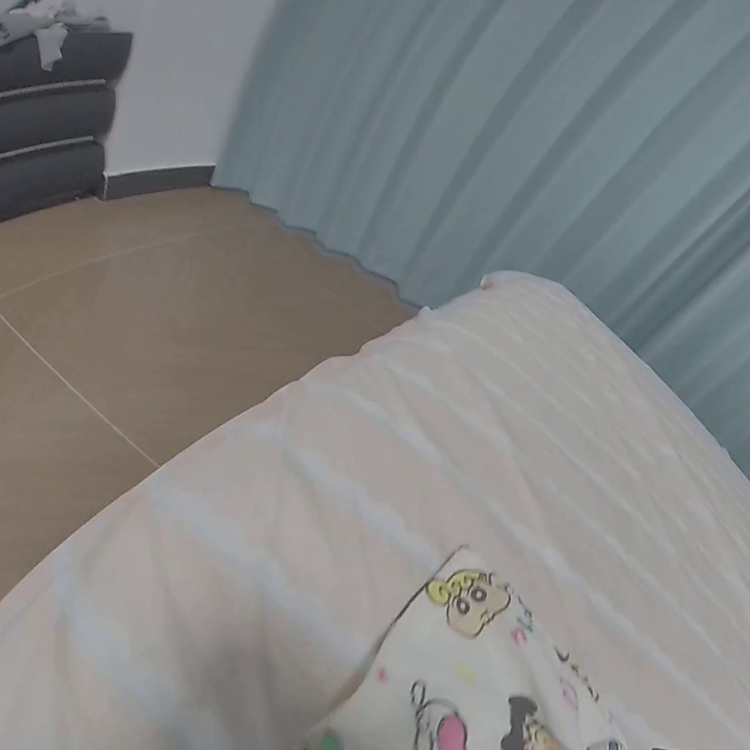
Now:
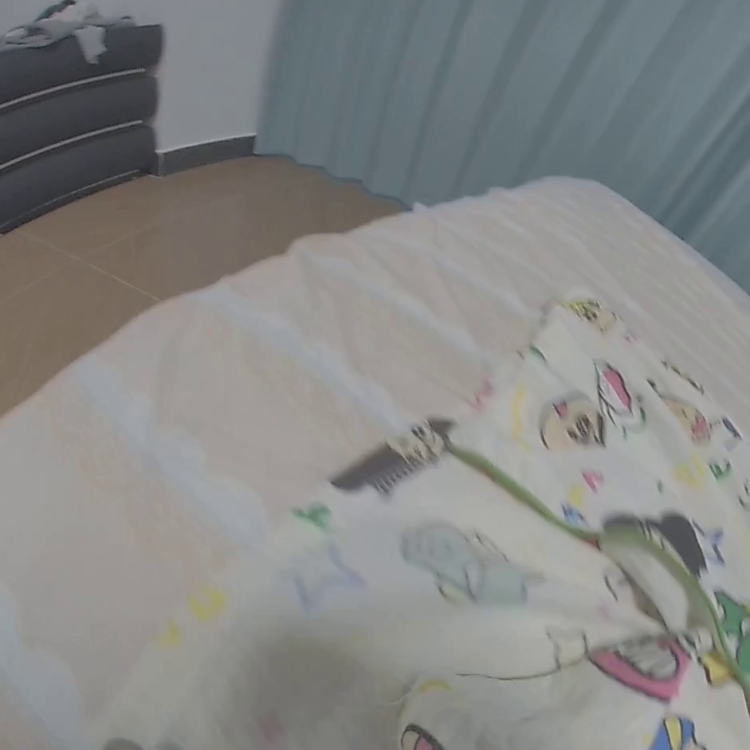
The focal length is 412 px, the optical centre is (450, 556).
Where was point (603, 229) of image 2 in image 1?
[546, 382]
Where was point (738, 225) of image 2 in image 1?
[700, 335]
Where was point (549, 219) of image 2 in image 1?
[475, 388]
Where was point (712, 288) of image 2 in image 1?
[662, 443]
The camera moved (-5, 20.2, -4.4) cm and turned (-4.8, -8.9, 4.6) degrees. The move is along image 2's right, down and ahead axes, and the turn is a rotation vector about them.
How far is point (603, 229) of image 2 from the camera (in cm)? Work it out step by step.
In image 1: (546, 382)
Lens distortion: too large to triangulate
Depth by eye ≈ 46.1 cm
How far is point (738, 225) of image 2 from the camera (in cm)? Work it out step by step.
In image 1: (700, 335)
Lens distortion: too large to triangulate
Depth by eye ≈ 82.5 cm
